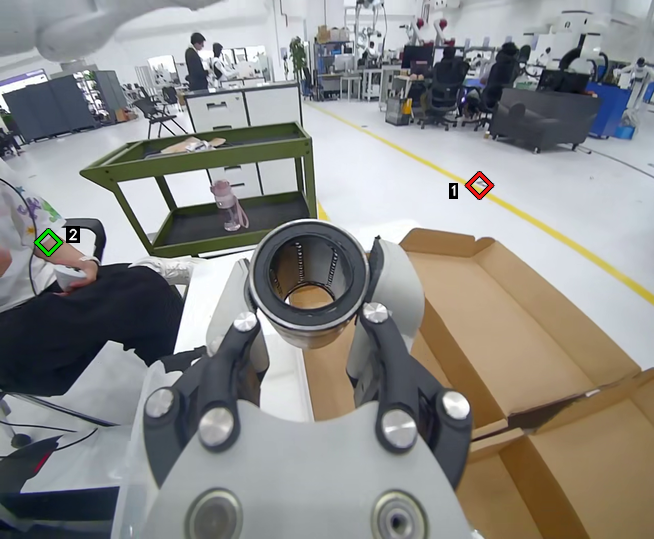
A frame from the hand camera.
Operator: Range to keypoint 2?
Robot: About 0.57 metres.
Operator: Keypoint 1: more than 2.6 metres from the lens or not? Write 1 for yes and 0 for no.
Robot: 0
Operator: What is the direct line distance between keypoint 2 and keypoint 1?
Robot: About 2.57 metres.
